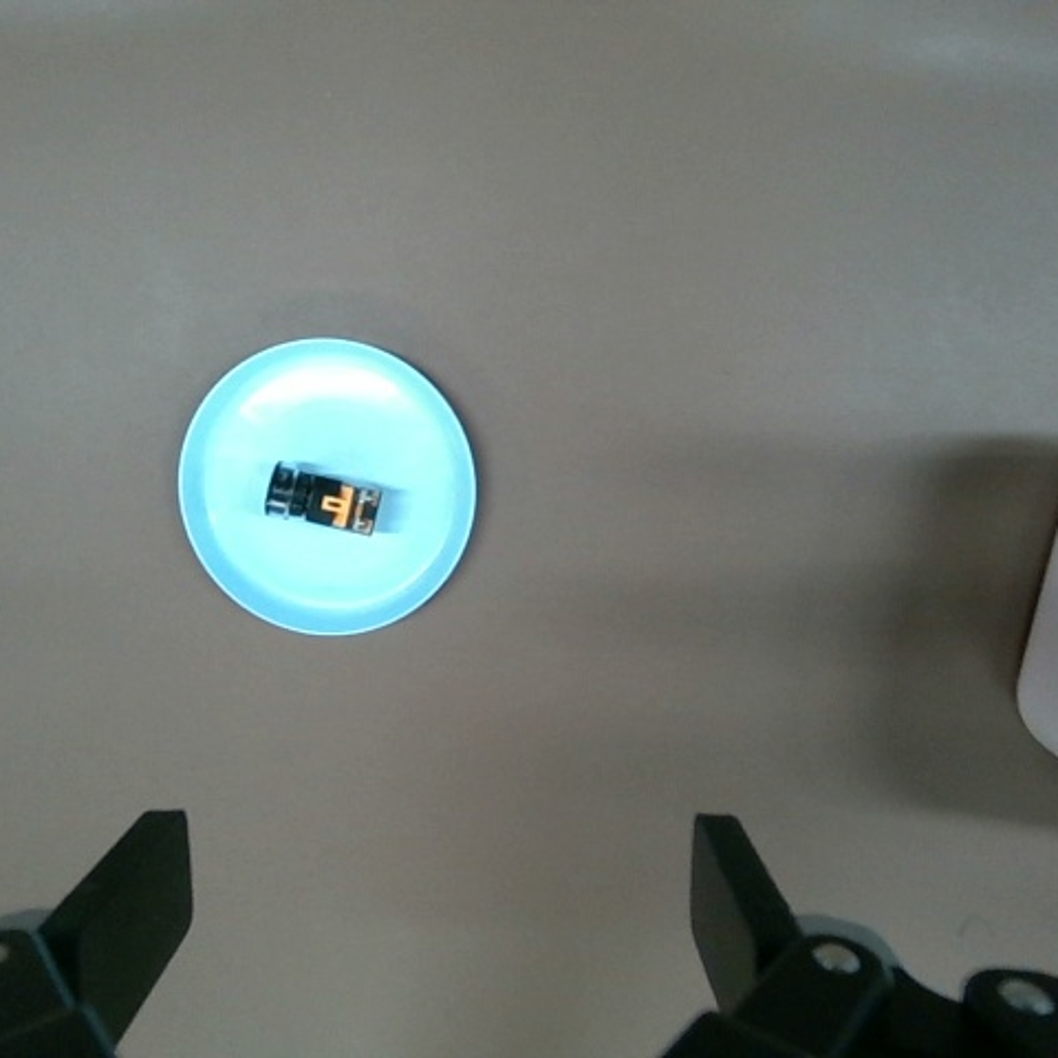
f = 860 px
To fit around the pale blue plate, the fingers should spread 0.187 meters.
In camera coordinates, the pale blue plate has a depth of 0.534 meters.
